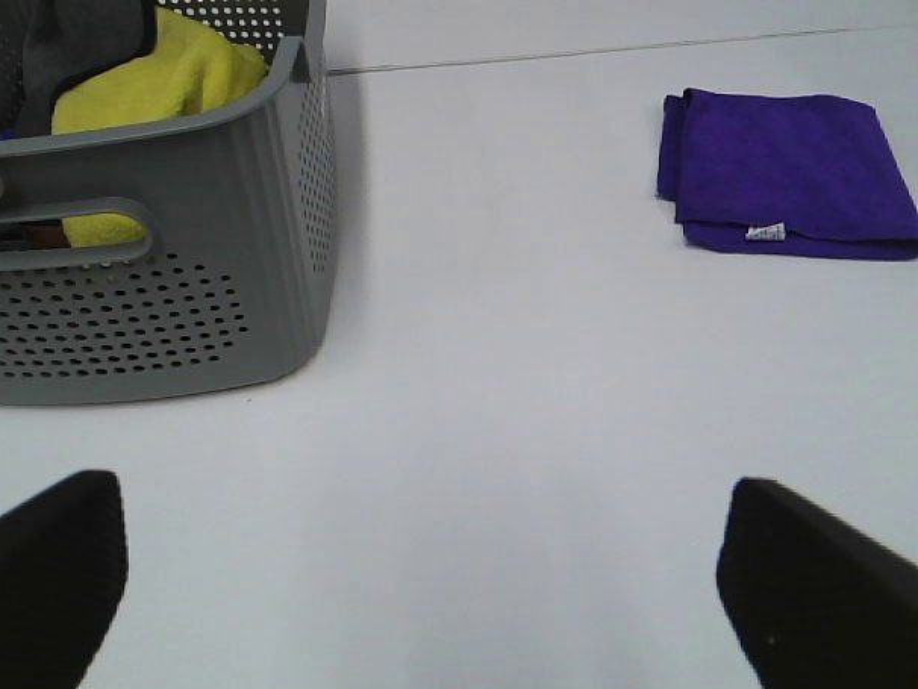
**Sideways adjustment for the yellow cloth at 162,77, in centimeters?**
16.1 left

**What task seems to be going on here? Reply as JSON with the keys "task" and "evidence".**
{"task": "folding laundry", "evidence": "a folded cloth lies on the table near a basket holding loose cloth"}

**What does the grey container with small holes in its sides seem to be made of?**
Plastic

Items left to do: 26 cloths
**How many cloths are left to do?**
26 cloths

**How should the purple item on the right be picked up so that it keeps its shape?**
Support it from underneath, keeping the layers together

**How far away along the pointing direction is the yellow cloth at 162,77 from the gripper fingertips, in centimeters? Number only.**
39.4

